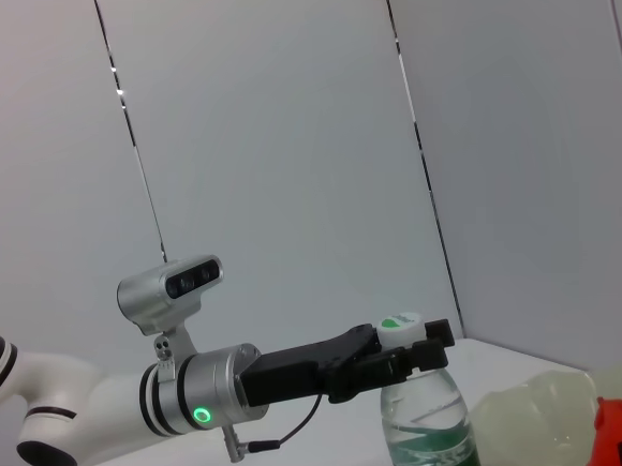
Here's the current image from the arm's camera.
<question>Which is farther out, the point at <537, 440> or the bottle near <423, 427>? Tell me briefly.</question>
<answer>The point at <537, 440> is further away.</answer>
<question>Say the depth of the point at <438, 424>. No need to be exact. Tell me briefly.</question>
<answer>43 centimeters from the camera.</answer>
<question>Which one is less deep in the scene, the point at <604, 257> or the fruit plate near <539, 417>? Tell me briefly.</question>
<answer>It looks like the fruit plate near <539, 417> is nearer.</answer>
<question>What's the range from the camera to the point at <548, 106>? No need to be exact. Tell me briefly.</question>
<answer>Estimated at 70 centimeters.</answer>
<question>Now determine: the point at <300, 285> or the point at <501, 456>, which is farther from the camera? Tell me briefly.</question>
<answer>Probably the point at <300, 285>.</answer>
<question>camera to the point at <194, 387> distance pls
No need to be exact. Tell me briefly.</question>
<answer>It's about 47 centimeters away.</answer>
